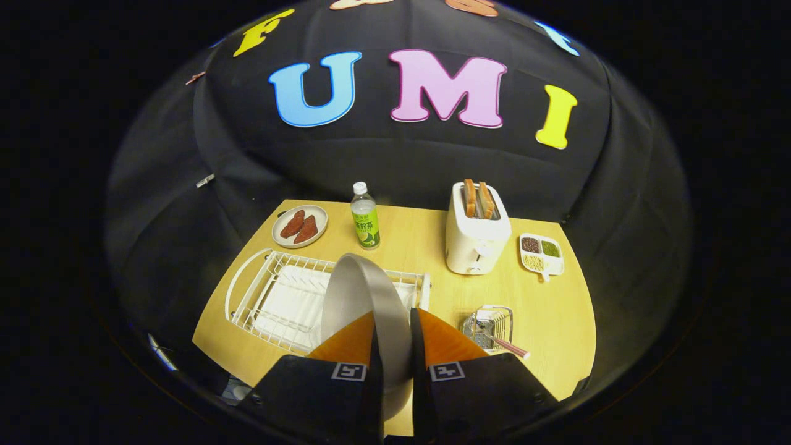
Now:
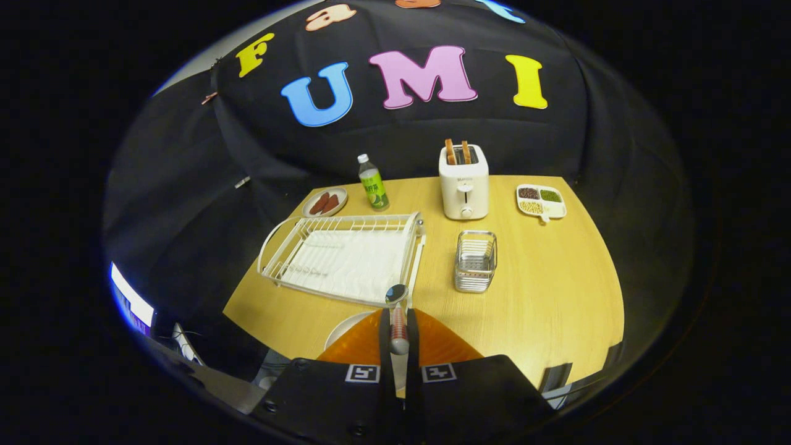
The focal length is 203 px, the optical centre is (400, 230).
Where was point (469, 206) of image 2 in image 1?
[479, 264]
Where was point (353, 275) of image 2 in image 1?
hidden
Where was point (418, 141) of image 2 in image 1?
[419, 164]
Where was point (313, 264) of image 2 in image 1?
[290, 313]
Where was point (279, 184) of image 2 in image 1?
[246, 187]
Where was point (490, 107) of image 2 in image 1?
[509, 139]
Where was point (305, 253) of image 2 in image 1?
[278, 295]
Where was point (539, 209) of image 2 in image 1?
[540, 265]
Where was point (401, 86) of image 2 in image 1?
[420, 95]
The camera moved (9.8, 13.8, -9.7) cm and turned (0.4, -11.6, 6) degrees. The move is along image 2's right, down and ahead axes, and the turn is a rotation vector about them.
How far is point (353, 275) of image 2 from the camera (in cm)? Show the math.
In image 1: hidden, so can't triangulate
Depth by eye ≈ 46.5 cm
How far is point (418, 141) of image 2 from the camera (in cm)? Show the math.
In image 1: (419, 164)
Lens distortion: too large to triangulate
Depth by eye ≈ 72.9 cm
